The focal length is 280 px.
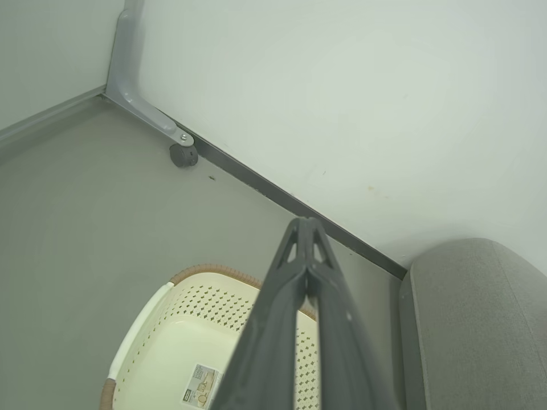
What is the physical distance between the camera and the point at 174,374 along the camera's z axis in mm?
453

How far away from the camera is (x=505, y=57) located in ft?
1.52

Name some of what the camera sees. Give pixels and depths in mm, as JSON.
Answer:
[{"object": "sticker", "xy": [199, 382], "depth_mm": 462}]

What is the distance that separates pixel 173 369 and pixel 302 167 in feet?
1.69

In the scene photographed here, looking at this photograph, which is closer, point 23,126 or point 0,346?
point 0,346

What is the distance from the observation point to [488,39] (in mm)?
459

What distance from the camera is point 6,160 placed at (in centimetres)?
52.5

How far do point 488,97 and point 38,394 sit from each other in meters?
0.88

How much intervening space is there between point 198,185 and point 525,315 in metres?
0.76

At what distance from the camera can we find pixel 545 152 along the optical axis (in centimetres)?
53.5

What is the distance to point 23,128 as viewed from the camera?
512mm

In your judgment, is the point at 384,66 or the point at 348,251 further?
the point at 348,251

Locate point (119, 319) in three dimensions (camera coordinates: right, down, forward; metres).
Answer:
(-0.249, 0.186, 0.463)

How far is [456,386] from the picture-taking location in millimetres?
470

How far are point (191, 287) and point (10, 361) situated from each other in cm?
24.3

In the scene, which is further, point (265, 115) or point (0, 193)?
point (265, 115)

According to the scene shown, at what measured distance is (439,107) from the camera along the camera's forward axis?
1.802 feet

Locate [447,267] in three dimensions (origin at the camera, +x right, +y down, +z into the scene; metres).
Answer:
(0.436, 0.159, 0.650)
